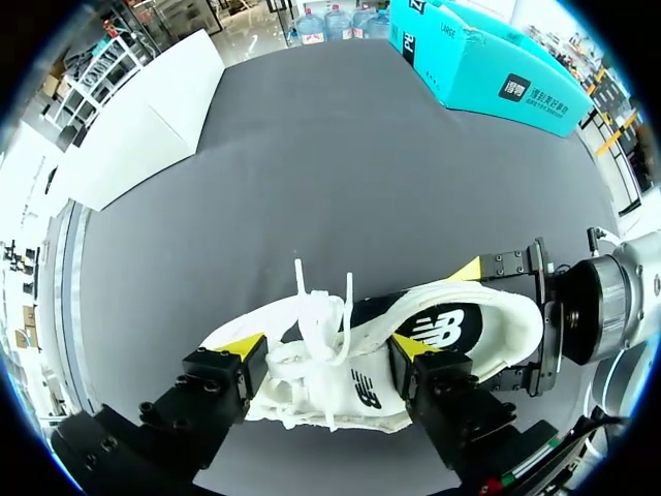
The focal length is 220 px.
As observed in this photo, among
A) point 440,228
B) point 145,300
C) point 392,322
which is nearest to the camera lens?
point 392,322

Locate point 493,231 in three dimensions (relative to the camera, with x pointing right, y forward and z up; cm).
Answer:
(19.6, 20.6, 2.5)

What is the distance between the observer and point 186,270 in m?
0.237

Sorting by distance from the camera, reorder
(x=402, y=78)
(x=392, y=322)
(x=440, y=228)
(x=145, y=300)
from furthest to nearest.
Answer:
(x=402, y=78), (x=145, y=300), (x=440, y=228), (x=392, y=322)

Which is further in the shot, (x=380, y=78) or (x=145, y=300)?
(x=380, y=78)

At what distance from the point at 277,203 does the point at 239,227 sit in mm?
54

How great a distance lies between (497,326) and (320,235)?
191 mm

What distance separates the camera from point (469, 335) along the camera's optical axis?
152 millimetres

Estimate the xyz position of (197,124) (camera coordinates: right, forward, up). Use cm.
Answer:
(-22.3, 27.4, 21.9)

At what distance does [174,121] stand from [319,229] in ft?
0.881

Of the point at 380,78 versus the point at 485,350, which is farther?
the point at 380,78

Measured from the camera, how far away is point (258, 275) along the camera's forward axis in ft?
0.738

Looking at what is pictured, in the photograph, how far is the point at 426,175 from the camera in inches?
9.00

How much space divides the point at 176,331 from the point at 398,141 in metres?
0.380

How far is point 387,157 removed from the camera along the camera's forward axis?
23.8cm

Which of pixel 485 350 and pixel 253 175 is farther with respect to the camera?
pixel 253 175

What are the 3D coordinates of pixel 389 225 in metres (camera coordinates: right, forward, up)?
(0.064, 0.221, 0.028)

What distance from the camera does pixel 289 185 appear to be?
0.799ft

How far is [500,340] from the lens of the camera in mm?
120

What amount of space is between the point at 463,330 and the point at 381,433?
143 mm

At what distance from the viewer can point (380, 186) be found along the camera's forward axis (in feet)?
0.759

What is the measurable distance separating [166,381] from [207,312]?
0.148m

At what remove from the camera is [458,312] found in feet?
0.519
